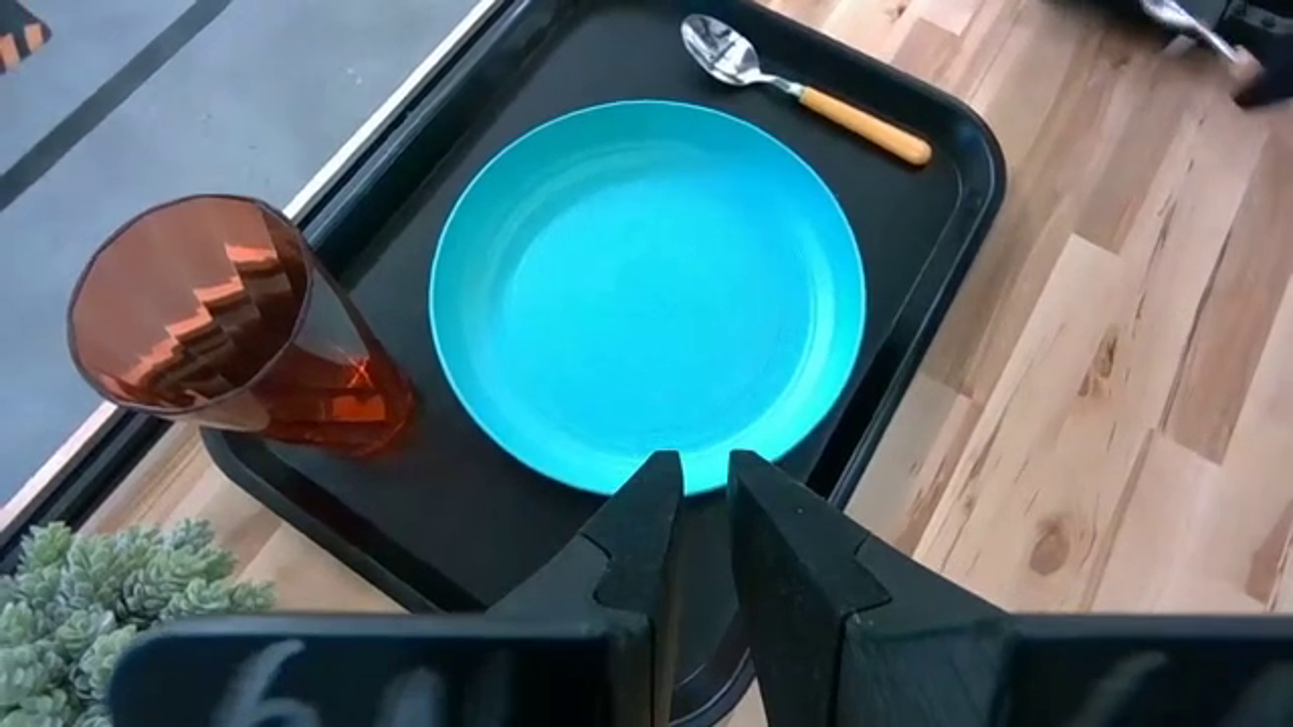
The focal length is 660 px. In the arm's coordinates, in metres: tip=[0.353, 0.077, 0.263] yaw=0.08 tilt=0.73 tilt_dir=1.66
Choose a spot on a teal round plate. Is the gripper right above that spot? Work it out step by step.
Teal round plate: at (649, 285)
Going straight down, the gripper lands at: (673, 584)
Offset right in the image ≈ -0.014 m
Offset up in the image ≈ 0.180 m
Image right, in the arm's axes = (cos(yaw), sin(yaw)) = (cos(0.08), sin(0.08)) = (0.997, 0.080)
Image up, in the arm's axes = (-sin(yaw), cos(yaw)) = (-0.080, 0.997)
Move = offset right × image right + offset up × image up = -0.014 × (0.997, 0.080) + 0.180 × (-0.080, 0.997) = (-0.028, 0.178) m
New position = tip + move = (0.353, 0.077) + (-0.028, 0.178) = (0.325, 0.255) m
Distance to move = √((-0.028)² + 0.178²) = 0.180 m
Lined up (within 0.02 m)? 0.180 ≥ 0.02, so no
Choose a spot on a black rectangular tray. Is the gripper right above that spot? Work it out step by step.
Black rectangular tray: at (437, 515)
Going straight down, the gripper lands at: (673, 584)
Offset right in the image ≈ -0.132 m
Offset up in the image ≈ 0.037 m
Image right, in the arm's axes = (cos(yaw), sin(yaw)) = (cos(0.08), sin(0.08)) = (0.997, 0.080)
Image up, in the arm's axes = (-sin(yaw), cos(yaw)) = (-0.080, 0.997)
Move = offset right × image right + offset up × image up = -0.132 × (0.997, 0.080) + 0.037 × (-0.080, 0.997) = (-0.135, 0.026) m
New position = tip + move = (0.353, 0.077) + (-0.135, 0.026) = (0.218, 0.103) m
Distance to move = √((-0.135)² + 0.026²) = 0.137 m
Lined up (within 0.02 m)? 0.137 ≥ 0.02, so no
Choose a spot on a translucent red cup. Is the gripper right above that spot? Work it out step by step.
Translucent red cup: at (223, 340)
Going straight down, the gripper lands at: (673, 584)
Offset right in the image ≈ -0.206 m
Offset up in the image ≈ 0.099 m
Image right, in the arm's axes = (cos(yaw), sin(yaw)) = (cos(0.08), sin(0.08)) = (0.997, 0.080)
Image up, in the arm's axes = (-sin(yaw), cos(yaw)) = (-0.080, 0.997)
Move = offset right × image right + offset up × image up = -0.206 × (0.997, 0.080) + 0.099 × (-0.080, 0.997) = (-0.213, 0.082) m
New position = tip + move = (0.353, 0.077) + (-0.213, 0.082) = (0.140, 0.159) m
Distance to move = √((-0.213)² + 0.082²) = 0.228 m
Lined up (within 0.02 m)? 0.228 ≥ 0.02, so no
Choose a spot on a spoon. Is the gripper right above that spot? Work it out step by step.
Spoon: at (720, 49)
Going straight down, the gripper lands at: (673, 584)
Offset right in the image ≈ 0.037 m
Offset up in the image ≈ 0.358 m
Image right, in the arm's axes = (cos(yaw), sin(yaw)) = (cos(0.08), sin(0.08)) = (0.997, 0.080)
Image up, in the arm's axes = (-sin(yaw), cos(yaw)) = (-0.080, 0.997)
Move = offset right × image right + offset up × image up = 0.037 × (0.997, 0.080) + 0.358 × (-0.080, 0.997) = (0.008, 0.360) m
New position = tip + move = (0.353, 0.077) + (0.008, 0.360) = (0.361, 0.437) m
Distance to move = √(0.008² + 0.360²) = 0.360 m
Lined up (within 0.02 m)? 0.360 ≥ 0.02, so no
